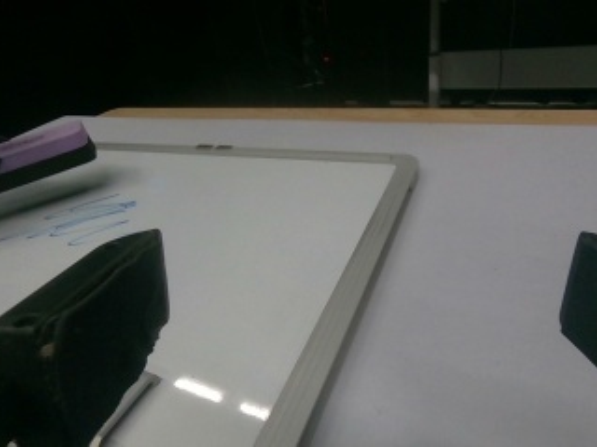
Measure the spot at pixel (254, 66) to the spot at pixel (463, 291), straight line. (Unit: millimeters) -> About 1795 millimeters.
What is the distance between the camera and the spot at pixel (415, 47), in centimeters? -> 182.1 centimeters from the camera.
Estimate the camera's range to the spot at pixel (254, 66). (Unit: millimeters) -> Its depth is about 1824 millimeters.
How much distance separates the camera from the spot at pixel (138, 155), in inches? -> I'd say 17.7 inches.
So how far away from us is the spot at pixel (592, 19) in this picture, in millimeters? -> I'd say 1427 millimeters.
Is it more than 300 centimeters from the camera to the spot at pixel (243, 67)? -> Nope
